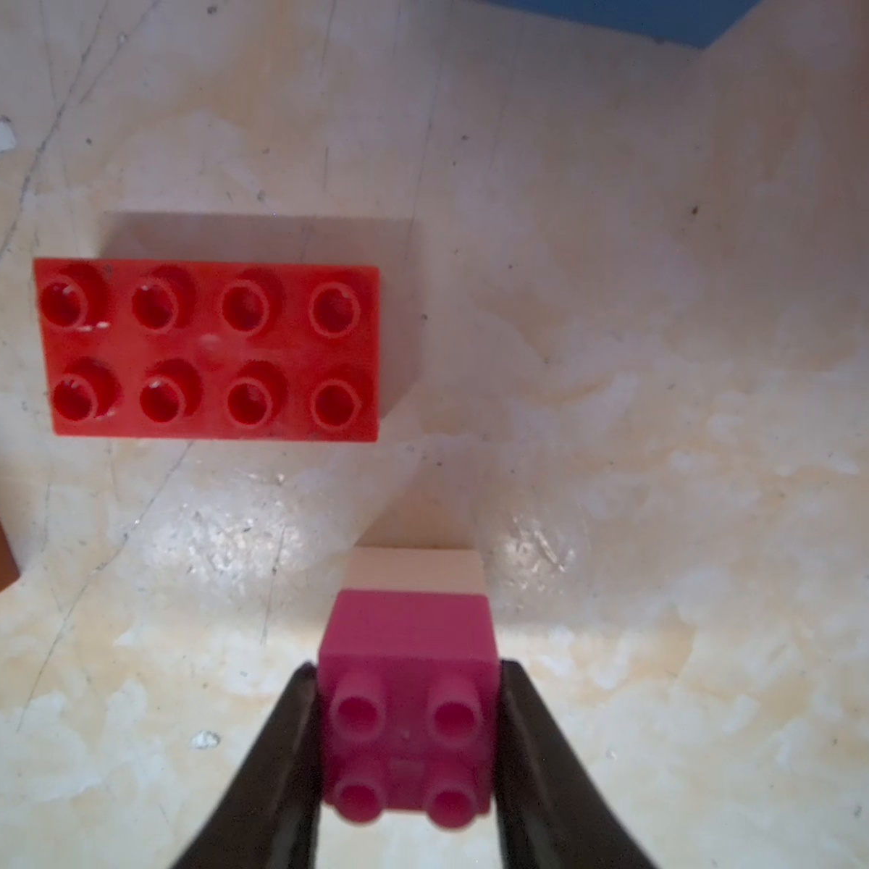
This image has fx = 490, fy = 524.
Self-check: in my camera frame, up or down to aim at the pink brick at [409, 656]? up
